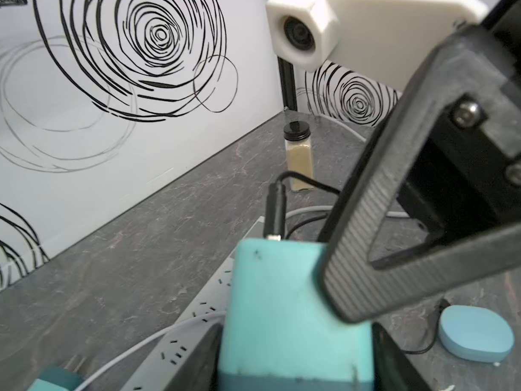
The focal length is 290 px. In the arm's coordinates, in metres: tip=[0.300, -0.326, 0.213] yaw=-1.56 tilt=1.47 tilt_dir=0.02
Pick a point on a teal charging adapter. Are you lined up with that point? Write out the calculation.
Teal charging adapter: at (287, 296)
Going straight down, the gripper lands at: (294, 328)
Error right in the image: about 0.001 m
Error up in the image: about -0.005 m, after correcting for the viewing angle (in raw pixels, the point is above the landing spot)
Image right, in the arm's axes = (cos(yaw), sin(yaw)) = (cos(-1.56), sin(-1.56)) = (0.011, -1.000)
Image up, in the arm's axes = (-sin(yaw), cos(yaw)) = (1.000, 0.011)
Move = error right * image right + error up * image up = 0.001 * (0.011, -1.000) + (-0.005) * (1.000, 0.011) = (-0.005, -0.001) m
New position = tip + move = (0.300, -0.326) + (-0.005, -0.001) = (0.295, -0.327) m
Distance to move = sqrt((-0.005)^2 + (-0.001)^2) = 0.005 m
Lined up (within 0.02 m)? 0.005 < 0.02, so yes
